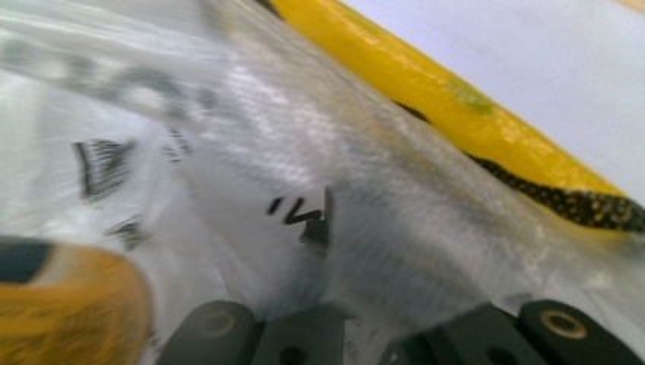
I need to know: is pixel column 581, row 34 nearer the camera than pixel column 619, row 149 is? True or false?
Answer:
False
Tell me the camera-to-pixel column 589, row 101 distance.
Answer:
Approximately 138 mm
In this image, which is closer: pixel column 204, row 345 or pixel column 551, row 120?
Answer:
Pixel column 204, row 345
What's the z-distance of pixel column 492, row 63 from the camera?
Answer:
Approximately 152 mm
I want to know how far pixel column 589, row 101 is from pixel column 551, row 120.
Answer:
Approximately 19 mm
